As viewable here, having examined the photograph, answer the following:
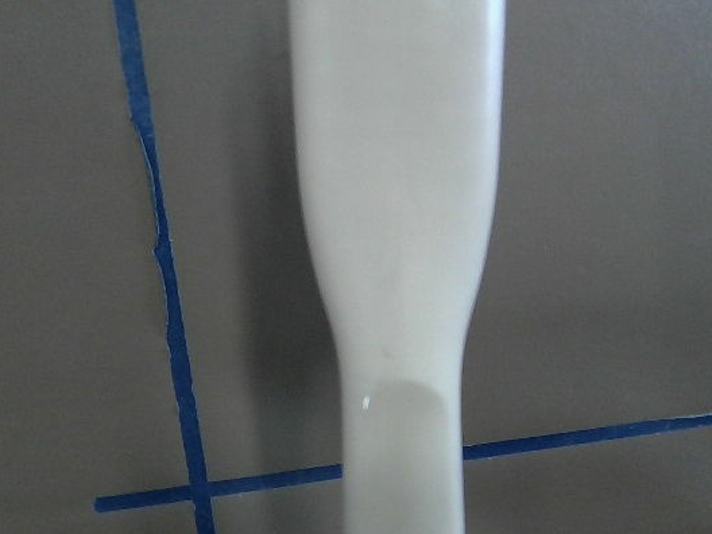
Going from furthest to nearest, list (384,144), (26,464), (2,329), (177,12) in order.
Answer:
(26,464), (2,329), (177,12), (384,144)

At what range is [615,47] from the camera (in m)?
0.319

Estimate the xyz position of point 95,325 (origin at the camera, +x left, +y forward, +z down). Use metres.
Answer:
(0.134, 0.316, 0.030)

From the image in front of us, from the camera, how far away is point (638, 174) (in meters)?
0.340

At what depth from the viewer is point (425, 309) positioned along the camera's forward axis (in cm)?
16.7

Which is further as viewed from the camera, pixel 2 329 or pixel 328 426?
pixel 328 426

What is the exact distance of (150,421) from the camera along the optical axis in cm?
33.5

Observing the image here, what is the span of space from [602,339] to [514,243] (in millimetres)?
83

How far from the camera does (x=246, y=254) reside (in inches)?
12.53

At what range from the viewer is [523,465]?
378mm

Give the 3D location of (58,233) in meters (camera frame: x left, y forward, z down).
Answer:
(0.145, 0.301, -0.016)

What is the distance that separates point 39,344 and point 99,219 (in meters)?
0.074

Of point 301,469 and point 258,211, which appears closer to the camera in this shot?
point 258,211

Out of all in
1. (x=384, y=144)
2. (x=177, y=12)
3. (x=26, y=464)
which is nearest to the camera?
(x=384, y=144)

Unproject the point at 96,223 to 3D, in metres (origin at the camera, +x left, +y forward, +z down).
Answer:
(0.127, 0.302, -0.021)

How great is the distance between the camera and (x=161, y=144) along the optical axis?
0.298 meters

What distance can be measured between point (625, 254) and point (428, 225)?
0.229 m

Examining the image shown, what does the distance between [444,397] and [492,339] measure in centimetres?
18.8

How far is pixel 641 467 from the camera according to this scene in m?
0.392

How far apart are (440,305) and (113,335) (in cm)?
21.3

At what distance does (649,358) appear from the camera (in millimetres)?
372

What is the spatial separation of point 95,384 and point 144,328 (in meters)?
0.042
